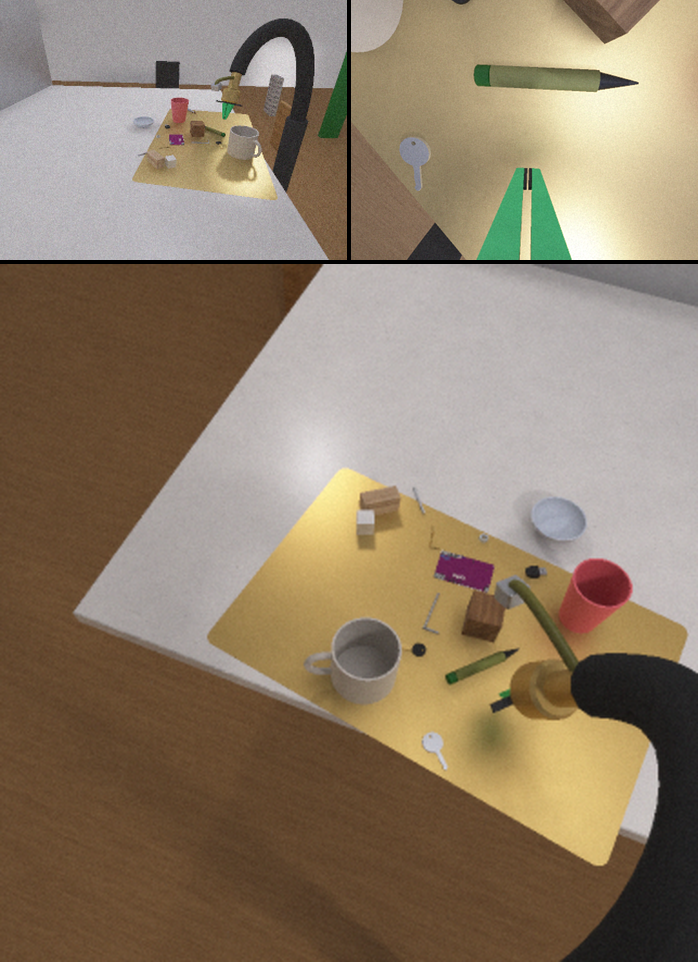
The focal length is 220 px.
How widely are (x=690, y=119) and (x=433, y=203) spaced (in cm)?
23.6

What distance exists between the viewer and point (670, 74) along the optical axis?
0.526 feet

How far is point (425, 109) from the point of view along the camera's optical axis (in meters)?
0.188

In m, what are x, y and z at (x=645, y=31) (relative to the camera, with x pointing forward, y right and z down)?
(0.155, 0.086, -0.069)

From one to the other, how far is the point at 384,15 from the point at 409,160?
11.6 cm

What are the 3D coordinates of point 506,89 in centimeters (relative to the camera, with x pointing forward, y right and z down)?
(17.6, -1.4, -3.2)

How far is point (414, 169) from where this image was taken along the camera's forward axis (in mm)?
201

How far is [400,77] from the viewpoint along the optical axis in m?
0.183

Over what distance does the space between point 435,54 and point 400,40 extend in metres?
0.029

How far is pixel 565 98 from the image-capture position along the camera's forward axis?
0.173 metres

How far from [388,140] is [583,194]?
0.599 ft

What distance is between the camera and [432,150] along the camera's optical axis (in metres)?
0.198

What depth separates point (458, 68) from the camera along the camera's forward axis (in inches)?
6.93

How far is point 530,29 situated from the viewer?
0.534 feet

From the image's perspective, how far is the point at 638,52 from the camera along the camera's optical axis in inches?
6.25

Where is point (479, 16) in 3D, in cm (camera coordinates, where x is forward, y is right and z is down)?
(16.5, -3.3, -8.3)
